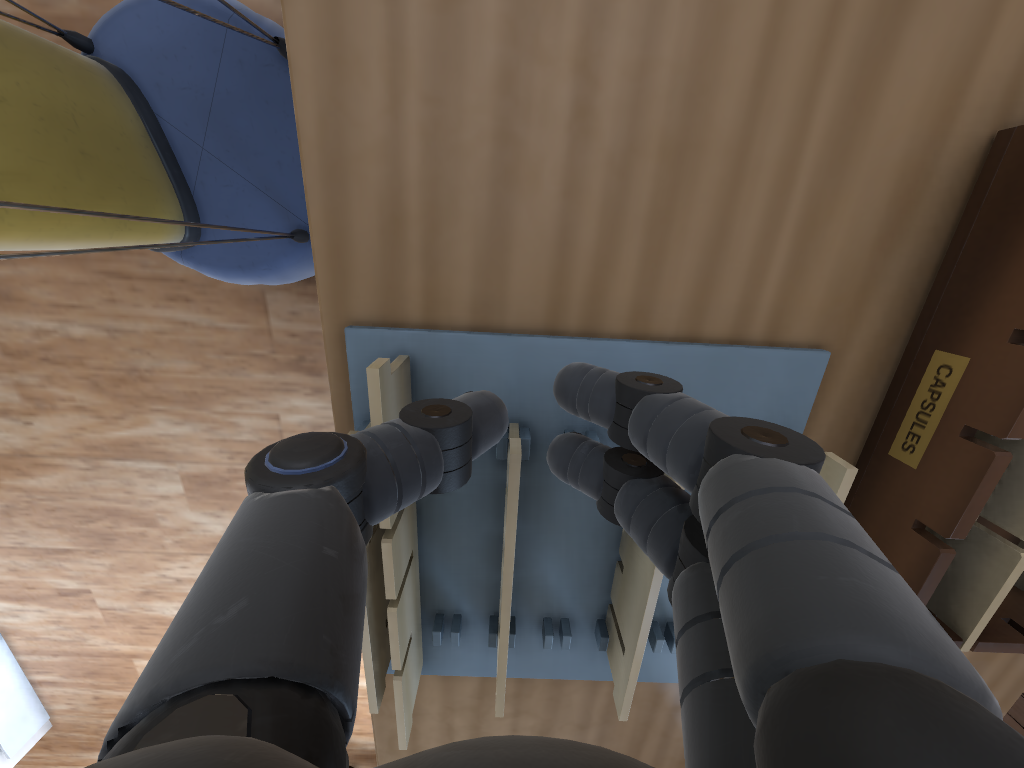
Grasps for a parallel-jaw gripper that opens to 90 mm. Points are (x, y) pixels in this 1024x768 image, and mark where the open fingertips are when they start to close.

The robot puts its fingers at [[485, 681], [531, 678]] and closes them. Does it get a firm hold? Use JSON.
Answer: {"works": false, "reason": "off_balance"}

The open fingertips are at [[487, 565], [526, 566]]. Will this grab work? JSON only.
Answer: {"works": true}

